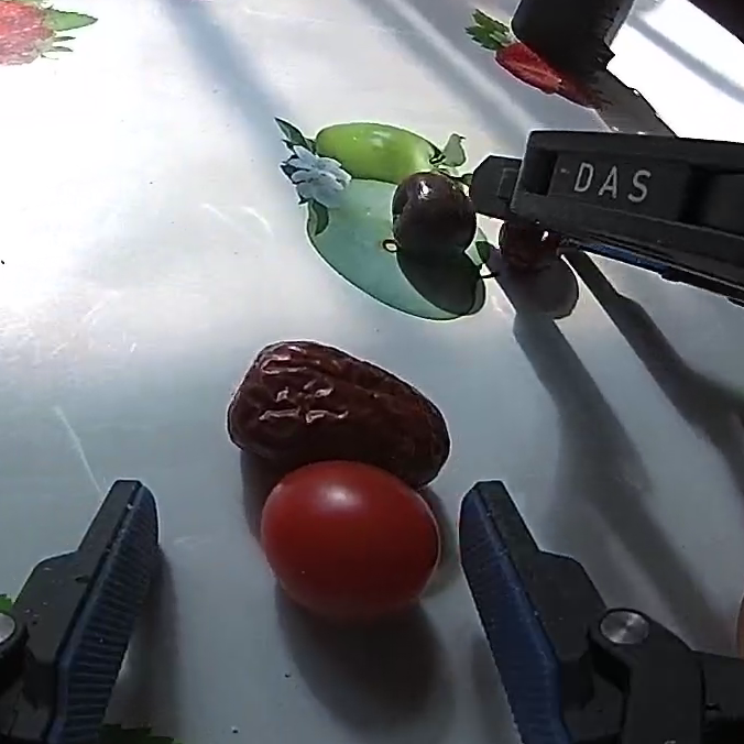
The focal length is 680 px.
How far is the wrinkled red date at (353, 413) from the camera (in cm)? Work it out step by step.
Real size ≈ 4.3 cm
Edges: (231, 399), (446, 425)
Size in the image = √((446 - 231)² + (425 - 399)²) = 217 px
Distance = focal length × real size / size in the image = 680 × 4.3 / 217 = 13.5 cm
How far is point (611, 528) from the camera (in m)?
0.151
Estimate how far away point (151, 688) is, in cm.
10.6
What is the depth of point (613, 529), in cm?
15.1
